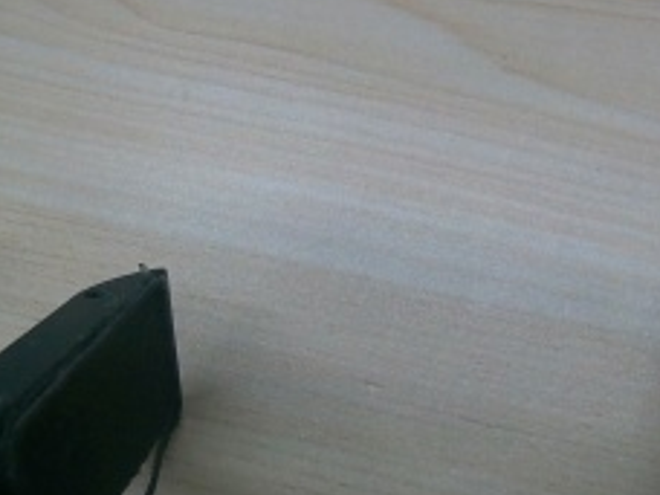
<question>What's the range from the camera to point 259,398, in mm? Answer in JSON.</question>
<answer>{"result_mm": 101}</answer>
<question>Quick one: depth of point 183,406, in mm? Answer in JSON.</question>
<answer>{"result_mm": 101}</answer>
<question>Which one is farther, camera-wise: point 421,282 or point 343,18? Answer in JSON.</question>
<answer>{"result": "point 343,18"}</answer>
